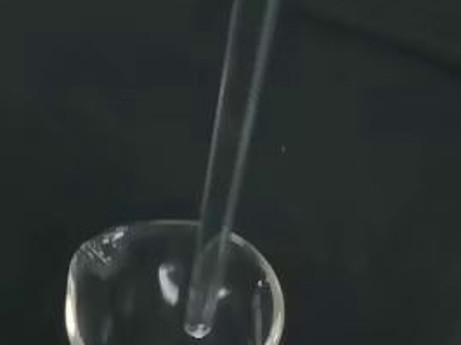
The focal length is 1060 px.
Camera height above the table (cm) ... 36.9
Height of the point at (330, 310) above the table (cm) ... 0.0
